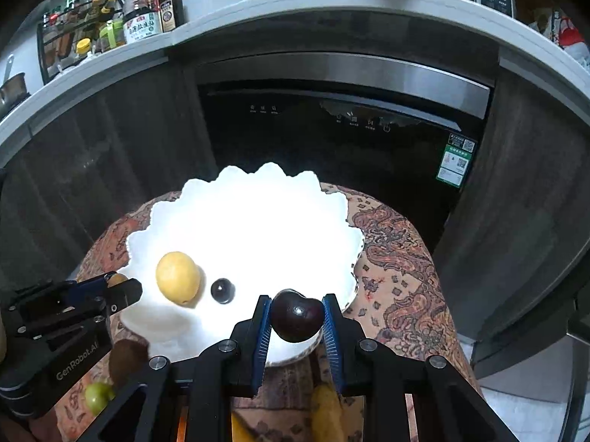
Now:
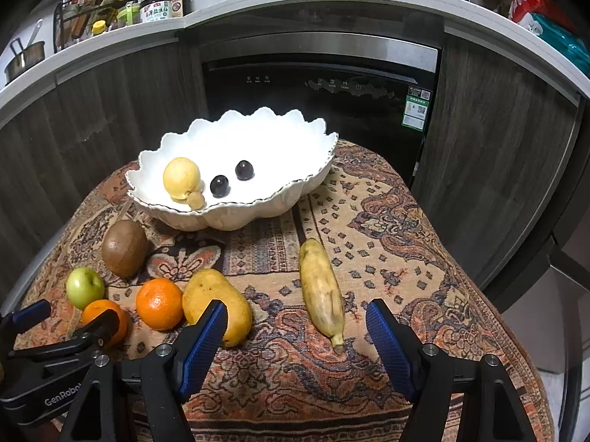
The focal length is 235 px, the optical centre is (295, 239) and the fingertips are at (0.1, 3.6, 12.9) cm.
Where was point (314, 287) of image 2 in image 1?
out of view
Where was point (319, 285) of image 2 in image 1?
[328, 441]
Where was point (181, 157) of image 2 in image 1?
[175, 252]
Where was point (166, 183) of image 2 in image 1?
[160, 287]
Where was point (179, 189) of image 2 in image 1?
[175, 297]
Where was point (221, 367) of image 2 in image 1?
out of view
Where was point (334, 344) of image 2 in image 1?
out of view
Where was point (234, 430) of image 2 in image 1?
out of view
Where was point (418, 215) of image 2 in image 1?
[444, 320]
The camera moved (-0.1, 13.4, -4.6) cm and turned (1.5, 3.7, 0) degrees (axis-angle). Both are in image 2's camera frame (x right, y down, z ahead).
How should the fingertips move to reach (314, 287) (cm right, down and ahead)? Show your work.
Match in image 1: out of view, so can't triangulate
Depth by eye ~ 18.0 cm
Right of the camera = (x - centre x) * depth / focal length = (314 - 295) * 18.0 / 235 = 1.5 cm
Down from the camera = (y - centre y) * depth / focal length = (287 - 239) * 18.0 / 235 = 3.7 cm
Offset = (right, down, depth) - fingertips = (1.5, 3.7, 18.0) - (0.1, 3.6, 12.9) = (1.4, 0.1, 5.1) cm
If I closed now, would that point be between the fingertips? no
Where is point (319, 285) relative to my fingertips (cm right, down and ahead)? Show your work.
Match in image 1: (328, 441)
Lens distortion: too large to triangulate
Depth by eye ~ 18.1 cm
Right of the camera = (x - centre x) * depth / focal length = (319 - 295) * 18.1 / 235 = 1.8 cm
Down from the camera = (y - centre y) * depth / focal length = (285 - 239) * 18.1 / 235 = 3.5 cm
Offset = (right, down, depth) - fingertips = (1.8, 3.5, 18.1) - (0.1, 3.6, 12.9) = (1.7, -0.1, 5.2) cm
If I closed now, would that point be between the fingertips? no
